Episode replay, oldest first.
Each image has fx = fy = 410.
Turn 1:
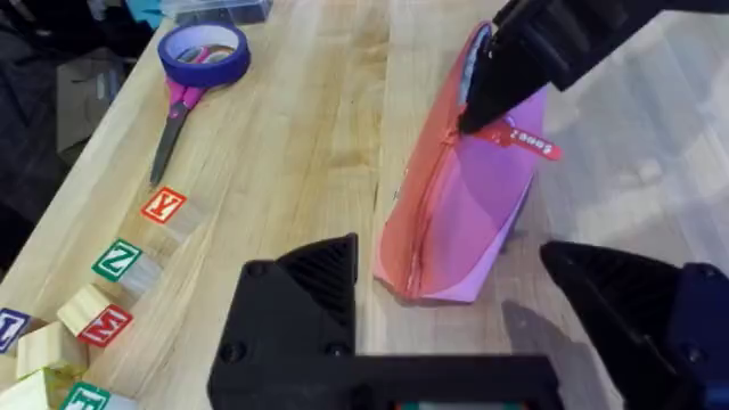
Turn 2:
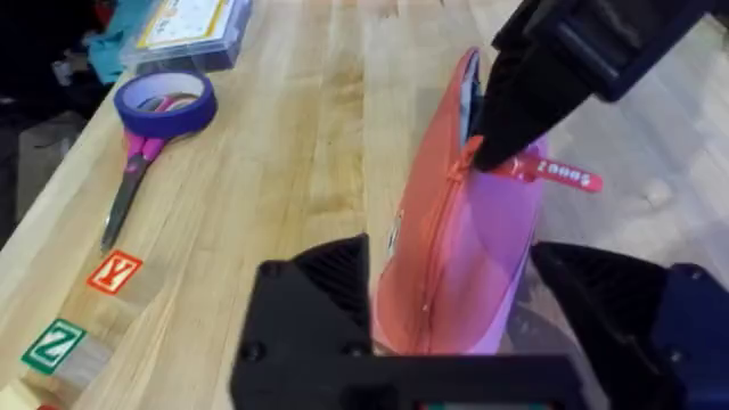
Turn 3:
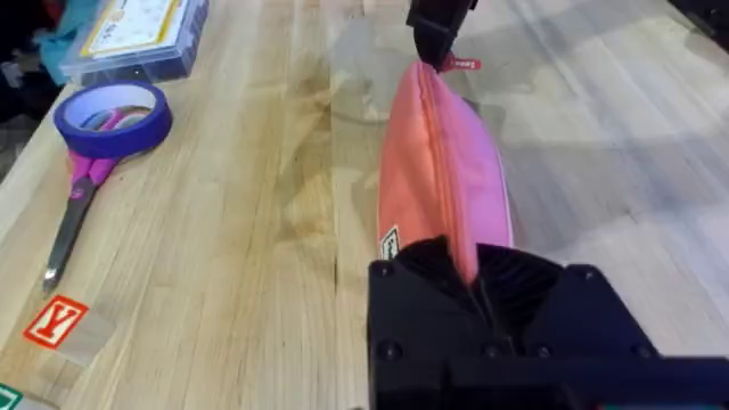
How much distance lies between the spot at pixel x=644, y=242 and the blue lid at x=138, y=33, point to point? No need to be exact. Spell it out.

Twenty-one inches.

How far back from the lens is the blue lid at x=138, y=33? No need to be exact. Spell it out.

Nineteen inches.

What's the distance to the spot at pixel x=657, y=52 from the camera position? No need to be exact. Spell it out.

Sixteen inches.

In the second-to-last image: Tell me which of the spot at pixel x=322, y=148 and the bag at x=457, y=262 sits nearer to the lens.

The bag at x=457, y=262.

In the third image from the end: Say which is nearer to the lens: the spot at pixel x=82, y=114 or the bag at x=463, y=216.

The bag at x=463, y=216.

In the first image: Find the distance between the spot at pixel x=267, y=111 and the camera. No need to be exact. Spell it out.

Seventeen inches.

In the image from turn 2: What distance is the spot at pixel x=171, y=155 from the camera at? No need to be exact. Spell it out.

Sixteen inches.

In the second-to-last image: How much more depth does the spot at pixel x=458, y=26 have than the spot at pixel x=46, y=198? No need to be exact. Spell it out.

Four inches.

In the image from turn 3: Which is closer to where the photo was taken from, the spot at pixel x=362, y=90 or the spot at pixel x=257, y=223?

The spot at pixel x=257, y=223.

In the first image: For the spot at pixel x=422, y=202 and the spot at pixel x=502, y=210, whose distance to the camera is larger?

The spot at pixel x=502, y=210.

